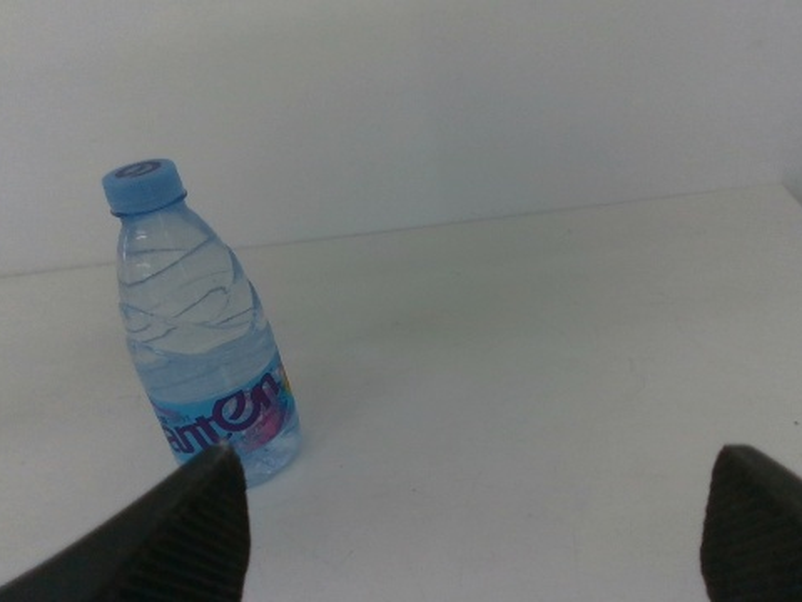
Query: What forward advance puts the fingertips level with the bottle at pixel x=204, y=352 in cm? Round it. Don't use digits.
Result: twenty-one centimetres
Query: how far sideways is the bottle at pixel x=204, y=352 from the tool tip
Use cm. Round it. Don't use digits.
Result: left: eleven centimetres
